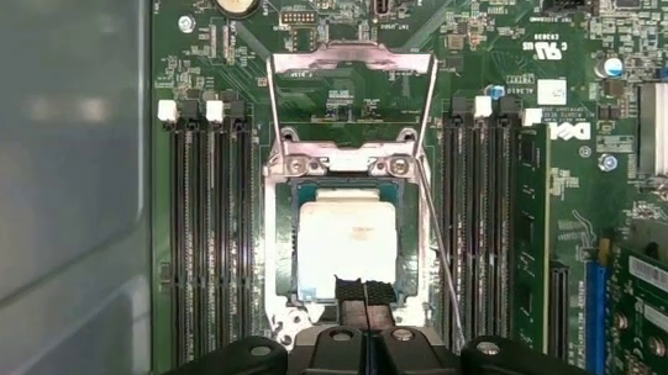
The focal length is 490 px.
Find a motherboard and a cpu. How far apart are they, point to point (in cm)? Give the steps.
Motherboard: at (522, 22), depth ~ 22.6 cm
Cpu: at (348, 238), depth ~ 21.8 cm
Difference in the image plane ~ 12.7 cm
Depth difference = 22.6 - 21.8 = 0.8 cm
Total distance = sqrt(difference in the image plane**2 + depth difference**2) = sqrt(12.7**2 + 0.8**2) = 12.7 cm
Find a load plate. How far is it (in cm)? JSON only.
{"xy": [352, 77], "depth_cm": 22.6}
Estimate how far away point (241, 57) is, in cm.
22.6
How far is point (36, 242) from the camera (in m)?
0.143
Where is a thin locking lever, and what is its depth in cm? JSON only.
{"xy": [441, 244], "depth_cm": 22.2}
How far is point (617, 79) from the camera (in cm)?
22.5
